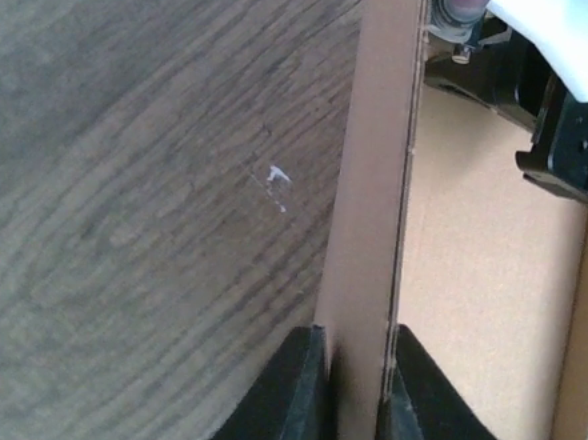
The lateral move that lines the hand up with the box seen at 498,271 is 73mm to the right.
Ignoring sideways offset, the box seen at 498,271 is ahead of the fingertips along the gripper's pointing direction by 141mm.
